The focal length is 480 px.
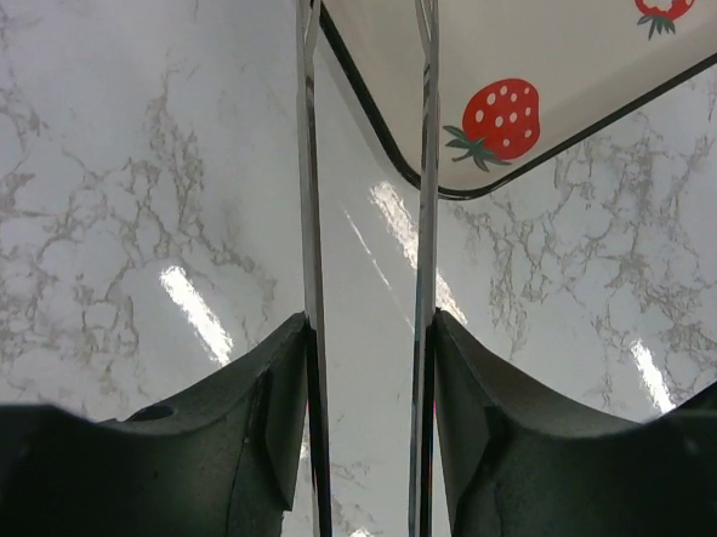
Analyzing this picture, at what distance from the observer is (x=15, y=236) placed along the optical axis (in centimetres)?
24.6

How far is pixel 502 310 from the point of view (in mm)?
298

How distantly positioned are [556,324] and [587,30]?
18.1 centimetres

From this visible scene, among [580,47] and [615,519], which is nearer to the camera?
[615,519]

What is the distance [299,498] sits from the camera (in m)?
0.294

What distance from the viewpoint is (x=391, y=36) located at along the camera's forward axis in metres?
0.258

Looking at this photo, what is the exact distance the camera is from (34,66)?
23.6 cm

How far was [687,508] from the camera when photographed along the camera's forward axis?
0.032m

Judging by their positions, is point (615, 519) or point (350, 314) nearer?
point (615, 519)

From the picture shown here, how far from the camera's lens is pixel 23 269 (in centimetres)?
24.9

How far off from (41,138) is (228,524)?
0.798 feet

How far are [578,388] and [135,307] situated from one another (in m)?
0.282

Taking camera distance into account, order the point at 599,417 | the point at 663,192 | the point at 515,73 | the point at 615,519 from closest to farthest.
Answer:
the point at 615,519, the point at 599,417, the point at 515,73, the point at 663,192

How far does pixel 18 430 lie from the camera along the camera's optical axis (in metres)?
0.035

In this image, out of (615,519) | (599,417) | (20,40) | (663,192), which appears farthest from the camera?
(663,192)

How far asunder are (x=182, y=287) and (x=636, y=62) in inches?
11.86

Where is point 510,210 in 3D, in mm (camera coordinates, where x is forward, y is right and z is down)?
(288, 93, -36)

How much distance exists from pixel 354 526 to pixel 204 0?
0.318 m

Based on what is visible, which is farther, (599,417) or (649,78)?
(649,78)

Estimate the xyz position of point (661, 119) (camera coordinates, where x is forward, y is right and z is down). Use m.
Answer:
(0.296, 0.195, -0.096)

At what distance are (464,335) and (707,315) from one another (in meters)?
0.301

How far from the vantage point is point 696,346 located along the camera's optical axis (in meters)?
0.327

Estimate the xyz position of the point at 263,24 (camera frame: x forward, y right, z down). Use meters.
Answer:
(0.250, -0.050, -0.128)
